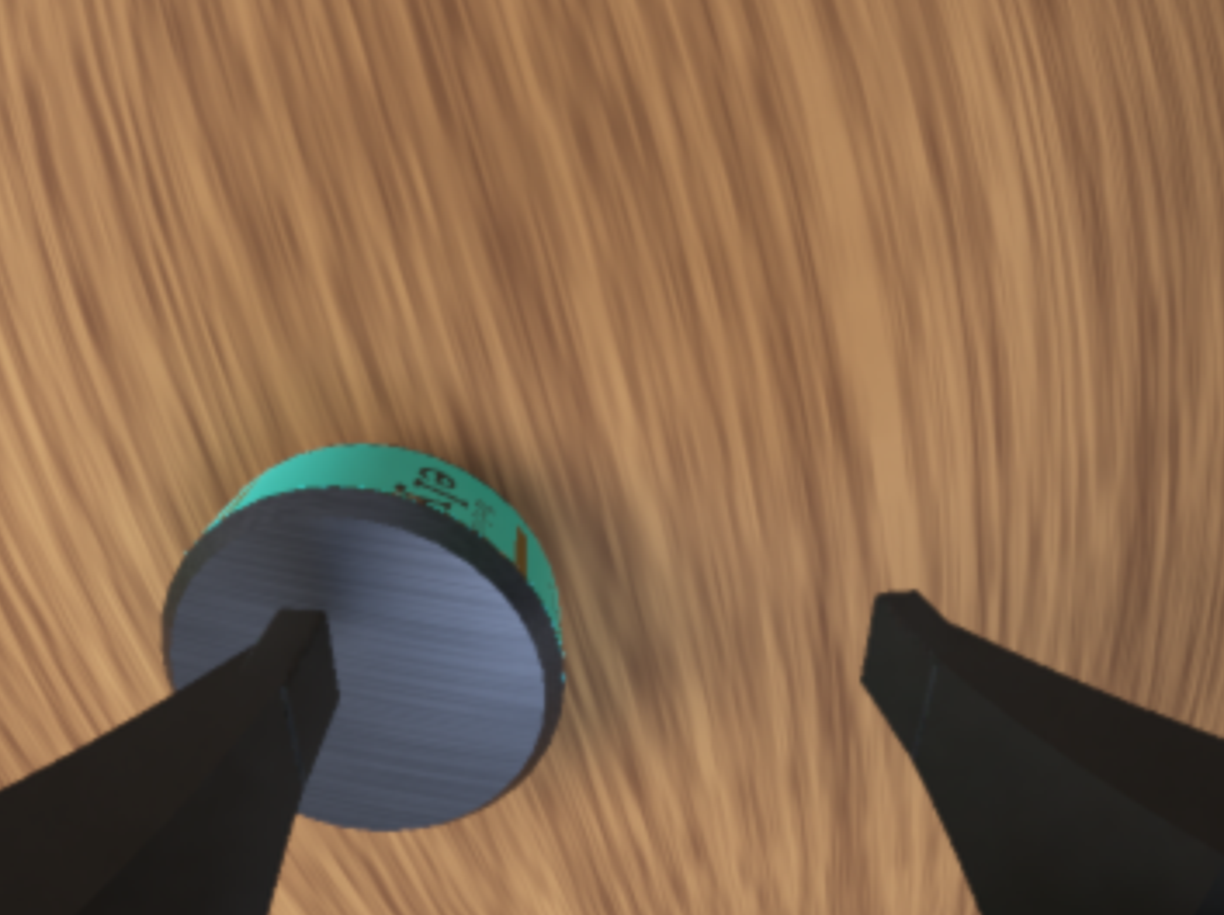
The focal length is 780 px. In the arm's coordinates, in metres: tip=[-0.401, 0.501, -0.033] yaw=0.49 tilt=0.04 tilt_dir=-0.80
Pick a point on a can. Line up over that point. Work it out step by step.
Can: at (400, 625)
Going straight down, the gripper lands at: (586, 534)
Offset right in the picture ~ -0.037 m
Offset up in the picture ~ -0.002 m
Picture right, in the arm's axes = (cos(yaw), sin(yaw)) = (cos(0.49), sin(0.49)) = (0.882, 0.471)
Picture up, in the arm's axes = (-sin(yaw), cos(yaw)) = (-0.471, 0.882)
Move = offset right * picture right + offset up * picture up = -0.037 * (0.882, 0.471) + (-0.002) * (-0.471, 0.882) = (-0.032, -0.019) m
Target = tip + move = (-0.401, 0.501) + (-0.032, -0.019) = (-0.433, 0.482) m
Distance to move = sqrt((-0.032)**2 + (-0.019)**2) = 0.037 m
Lined up to begin with (within 0.02 m)? 0.037 >= 0.02, so no
